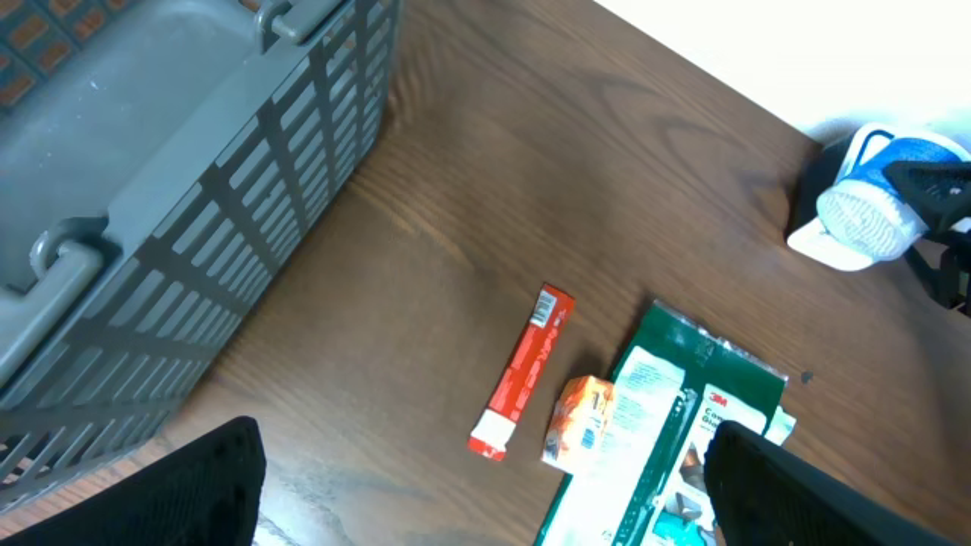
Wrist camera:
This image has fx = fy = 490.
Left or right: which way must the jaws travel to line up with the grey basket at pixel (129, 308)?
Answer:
left
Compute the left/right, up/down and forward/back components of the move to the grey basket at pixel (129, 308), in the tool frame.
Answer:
left 15.2 cm, then down 3.2 cm, then forward 10.8 cm
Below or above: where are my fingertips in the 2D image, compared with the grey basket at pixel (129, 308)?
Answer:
below
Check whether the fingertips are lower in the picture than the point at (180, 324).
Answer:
yes
